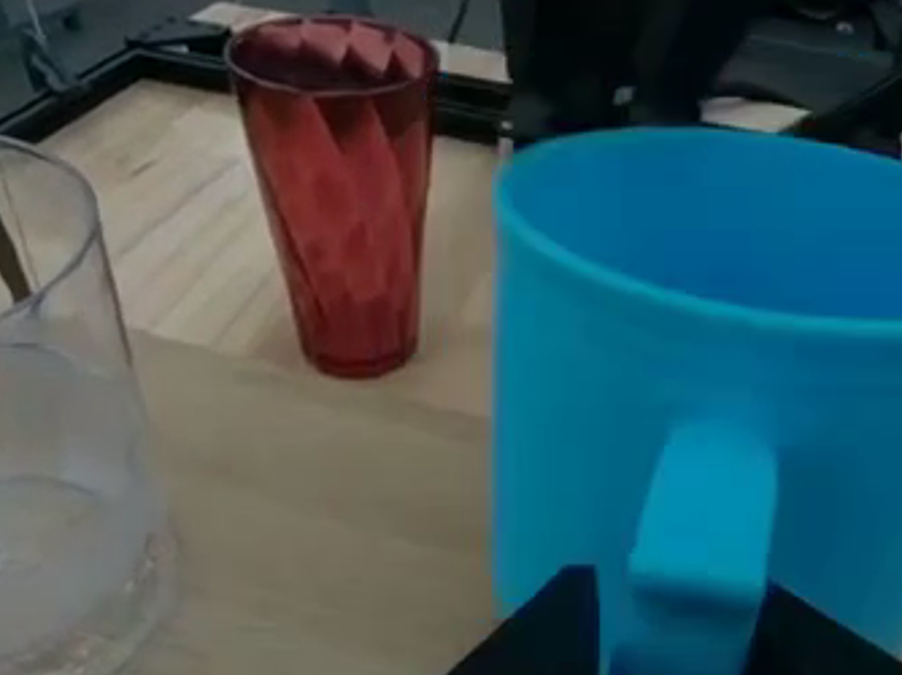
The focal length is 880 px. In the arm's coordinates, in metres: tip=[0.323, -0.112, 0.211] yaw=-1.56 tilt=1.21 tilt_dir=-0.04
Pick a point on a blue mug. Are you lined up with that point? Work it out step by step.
Blue mug: pixel (803, 371)
Going straight down, the gripper lands at: (664, 617)
Error right in the picture: about 0.012 m
Error up in the picture: about 0.018 m
Picture right, in the arm's axes = (cos(yaw), sin(yaw)) = (cos(-1.56), sin(-1.56)) = (0.011, -1.000)
Picture up, in the arm's axes = (-sin(yaw), cos(yaw)) = (1.000, 0.011)
Move = error right * picture right + error up * picture up = 0.012 * (0.011, -1.000) + 0.018 * (1.000, 0.011) = (0.018, -0.012) m
Target = tip + move = (0.323, -0.112) + (0.018, -0.012) = (0.341, -0.124) m
Length of the move = sqrt(0.018^2 + (-0.012)^2) = 0.022 m
Lined up (within 0.02 m)? 0.022 >= 0.02, so no
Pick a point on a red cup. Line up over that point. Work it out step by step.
Red cup: pixel (365, 106)
Going straight down, the gripper lands at: (664, 617)
Error right in the picture: about -0.097 m
Error up in the picture: about 0.303 m
Picture right, in the arm's axes = (cos(yaw), sin(yaw)) = (cos(-1.56), sin(-1.56)) = (0.011, -1.000)
Picture up, in the arm's axes = (-sin(yaw), cos(yaw)) = (1.000, 0.011)
Move = error right * picture right + error up * picture up = -0.097 * (0.011, -1.000) + 0.303 * (1.000, 0.011) = (0.302, 0.100) m
Target = tip + move = (0.323, -0.112) + (0.302, 0.100) = (0.625, -0.012) m
Length of the move = sqrt(0.302^2 + 0.100^2) = 0.318 m
Already lined up (within 0.02 m)? 0.318 >= 0.02, so no
